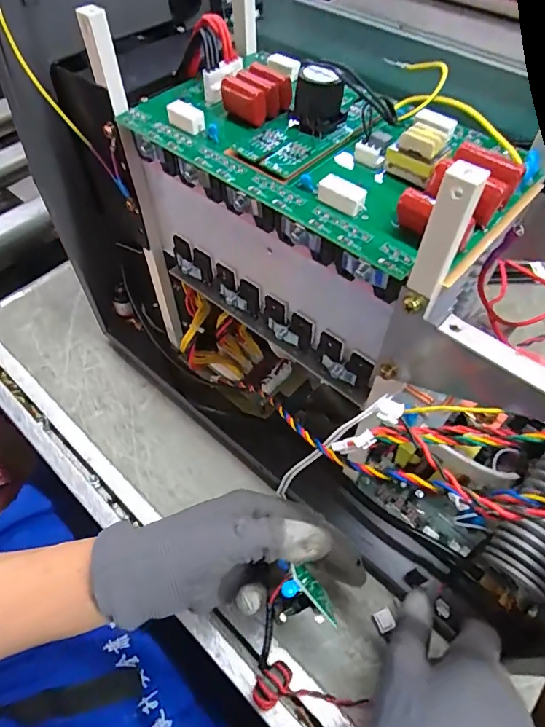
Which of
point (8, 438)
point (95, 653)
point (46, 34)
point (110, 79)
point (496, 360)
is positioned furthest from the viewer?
point (8, 438)

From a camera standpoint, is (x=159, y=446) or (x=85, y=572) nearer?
(x=85, y=572)

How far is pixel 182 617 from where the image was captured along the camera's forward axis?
1.115ft

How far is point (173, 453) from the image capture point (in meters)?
0.422

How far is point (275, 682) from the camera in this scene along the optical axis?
11.78 inches

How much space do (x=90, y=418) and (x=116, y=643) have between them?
205mm

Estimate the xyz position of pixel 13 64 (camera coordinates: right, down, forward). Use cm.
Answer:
(-17.4, -20.1, 31.0)

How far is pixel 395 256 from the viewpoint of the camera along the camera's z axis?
208 millimetres

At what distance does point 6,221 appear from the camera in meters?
0.637

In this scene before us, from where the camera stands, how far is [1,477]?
624 mm

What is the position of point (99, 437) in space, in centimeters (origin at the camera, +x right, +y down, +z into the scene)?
(-16.1, 6.9, 42.8)

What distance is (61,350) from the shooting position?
1.595 ft

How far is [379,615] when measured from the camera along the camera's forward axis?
33.8cm

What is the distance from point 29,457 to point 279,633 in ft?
1.477

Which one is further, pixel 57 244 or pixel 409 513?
pixel 57 244

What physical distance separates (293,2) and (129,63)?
0.891 meters

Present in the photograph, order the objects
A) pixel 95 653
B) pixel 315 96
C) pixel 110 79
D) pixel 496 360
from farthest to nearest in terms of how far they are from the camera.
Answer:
pixel 95 653
pixel 110 79
pixel 315 96
pixel 496 360

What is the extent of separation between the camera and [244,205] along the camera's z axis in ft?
0.823

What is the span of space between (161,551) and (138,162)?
9.69 inches

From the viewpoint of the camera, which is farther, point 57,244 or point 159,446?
point 57,244

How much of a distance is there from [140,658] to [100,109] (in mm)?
451

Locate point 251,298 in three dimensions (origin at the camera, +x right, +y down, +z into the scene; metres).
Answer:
(-0.014, -0.045, 0.320)

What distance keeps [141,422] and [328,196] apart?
295 millimetres
